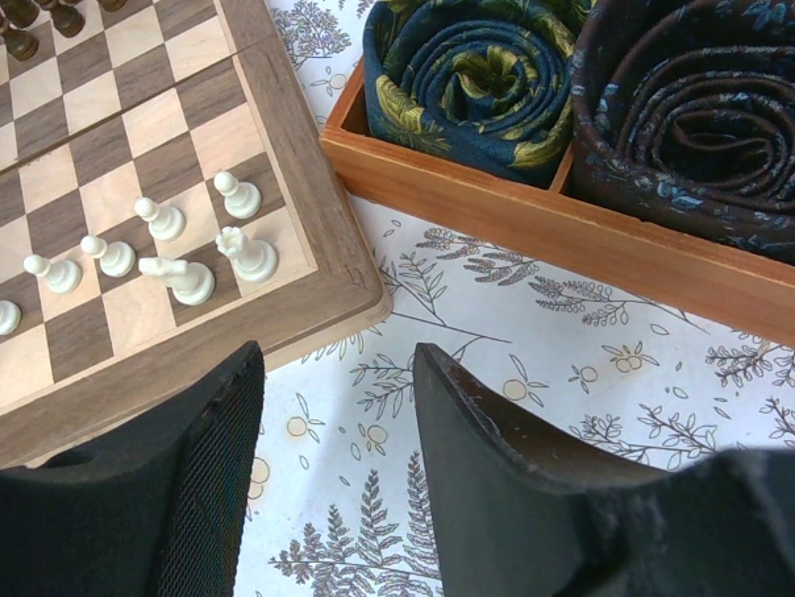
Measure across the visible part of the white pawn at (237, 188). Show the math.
Actual size ≈ 2.0 cm
Opposite edges: (229, 172), (250, 216)
Size in the image = √((250 − 229)² + (216 − 172)²) = 49 px
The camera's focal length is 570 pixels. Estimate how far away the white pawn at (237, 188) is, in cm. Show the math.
Distance = focal length × actual size / size in the image = 570 × 2.0 / 49 = 23.3 cm
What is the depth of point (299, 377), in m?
0.242
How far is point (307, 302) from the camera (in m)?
0.224
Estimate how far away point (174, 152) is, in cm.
26.4
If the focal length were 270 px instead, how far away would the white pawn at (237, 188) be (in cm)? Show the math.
Distance = focal length × actual size / size in the image = 270 × 2.0 / 49 = 11.0 cm
